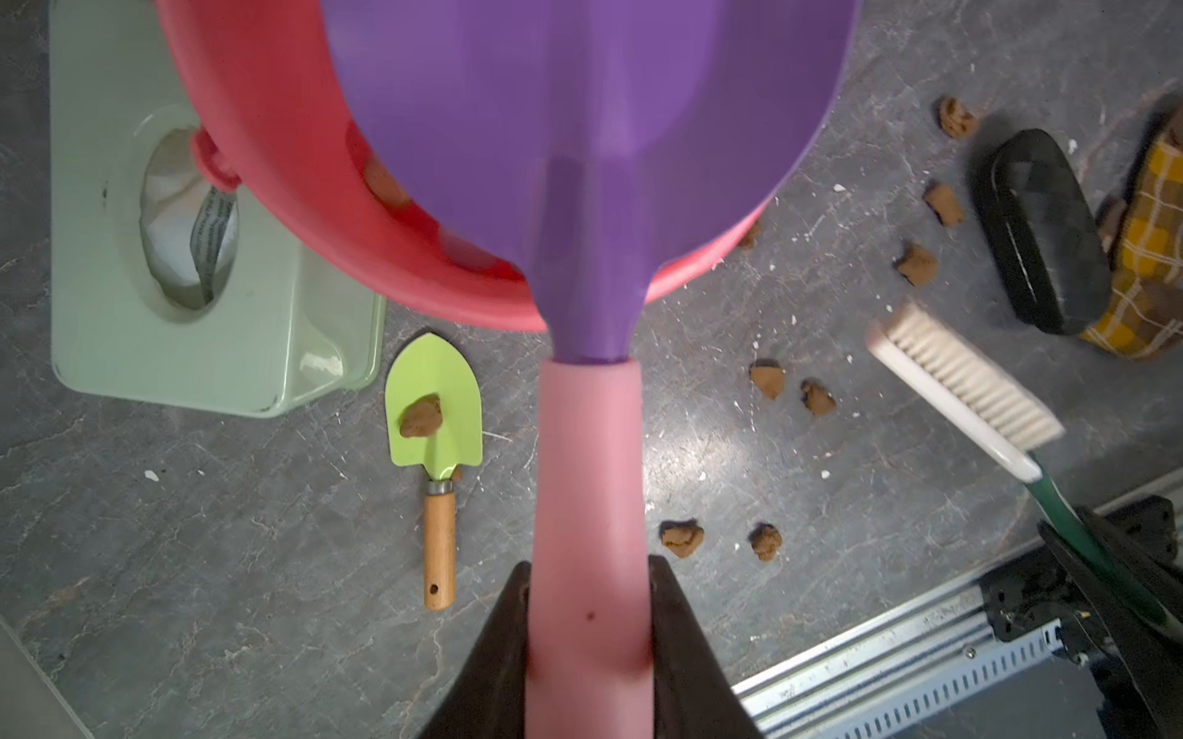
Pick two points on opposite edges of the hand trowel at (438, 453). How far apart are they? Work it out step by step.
Actual span: about 19.0 cm
Endpoints: (425, 333), (454, 600)
Span in pixels = sqrt((454 - 425)^2 + (600 - 333)^2) = 269 px
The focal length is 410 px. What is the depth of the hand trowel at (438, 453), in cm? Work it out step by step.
Depth = focal length * actual span / span in pixels = 410 * 19.0 / 269 = 29.0 cm
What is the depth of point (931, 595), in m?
0.397
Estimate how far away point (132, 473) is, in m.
0.303
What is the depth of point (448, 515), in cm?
31.3
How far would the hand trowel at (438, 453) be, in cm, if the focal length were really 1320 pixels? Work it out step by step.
Depth = focal length * actual span / span in pixels = 1320 * 19.0 / 269 = 93.2 cm
